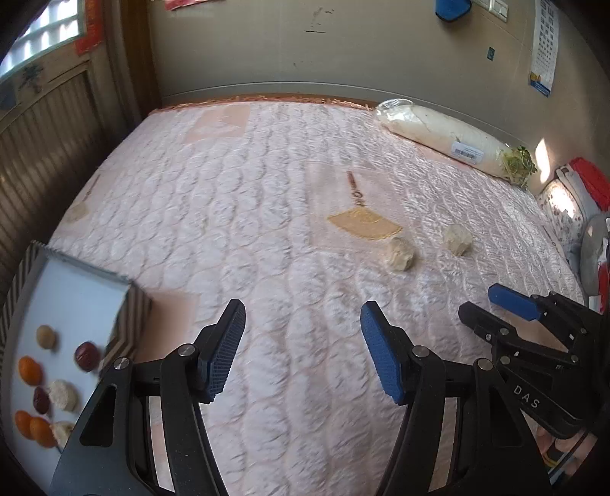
Q: Compute the depth of point column 132, row 293 in camera coordinates.
A: 13.6 cm.
Q: Measure how far point column 132, row 293 and point column 190, row 377 are from each other.
A: 11.1 cm.
Q: What's the distance from my viewpoint to point column 227, row 346?
A: 8.9 cm.
Q: Point column 391, row 184 is how far from the camera?
A: 26.9 cm.
Q: How far is point column 247, row 272 from where the picture was taken?
A: 18.8 cm.
Q: Distance of point column 190, row 377 from camera < 5 cm?
A: No.
Q: Check whether the distance from the camera to point column 130, row 175 is below 13 cm.
A: No.
Q: Compute the depth of point column 364, row 361 in camera coordinates.
A: 15.0 cm.
